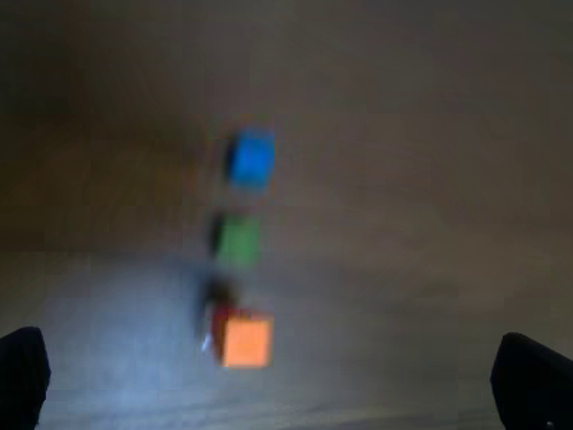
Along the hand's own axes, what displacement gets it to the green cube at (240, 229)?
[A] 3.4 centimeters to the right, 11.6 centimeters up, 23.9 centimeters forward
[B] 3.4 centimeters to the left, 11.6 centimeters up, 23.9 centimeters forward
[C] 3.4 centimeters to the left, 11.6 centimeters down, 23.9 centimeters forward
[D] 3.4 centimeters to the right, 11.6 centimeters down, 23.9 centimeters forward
[C] 3.4 centimeters to the left, 11.6 centimeters down, 23.9 centimeters forward
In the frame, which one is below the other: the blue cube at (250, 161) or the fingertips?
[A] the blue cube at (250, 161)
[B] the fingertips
[B] the fingertips
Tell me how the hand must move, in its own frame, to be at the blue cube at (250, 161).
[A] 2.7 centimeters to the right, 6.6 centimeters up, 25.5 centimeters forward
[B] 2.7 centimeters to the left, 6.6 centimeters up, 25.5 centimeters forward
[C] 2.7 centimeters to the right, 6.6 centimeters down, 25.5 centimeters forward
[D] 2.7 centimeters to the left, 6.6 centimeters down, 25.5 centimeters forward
[D] 2.7 centimeters to the left, 6.6 centimeters down, 25.5 centimeters forward
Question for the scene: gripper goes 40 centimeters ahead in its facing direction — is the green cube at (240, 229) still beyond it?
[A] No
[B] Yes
[A] No
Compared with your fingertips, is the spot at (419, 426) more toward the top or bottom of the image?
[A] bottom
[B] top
[A] bottom
